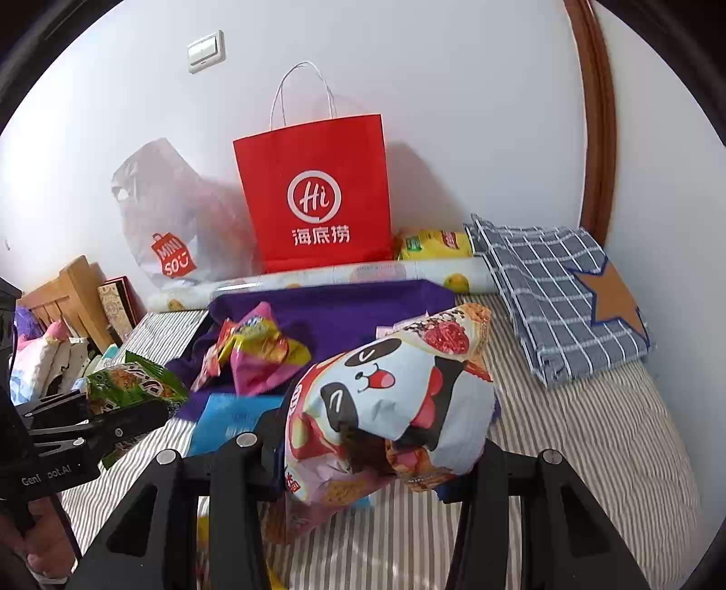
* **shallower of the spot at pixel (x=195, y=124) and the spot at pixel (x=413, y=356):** The spot at pixel (x=413, y=356).
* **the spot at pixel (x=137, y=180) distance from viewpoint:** 29.7 cm.
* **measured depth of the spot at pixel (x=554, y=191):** 44.6 cm.
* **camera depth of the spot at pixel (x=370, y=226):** 41.3 cm.
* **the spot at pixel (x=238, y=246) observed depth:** 46.6 cm.
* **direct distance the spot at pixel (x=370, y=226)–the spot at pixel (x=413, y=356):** 37.2 cm.
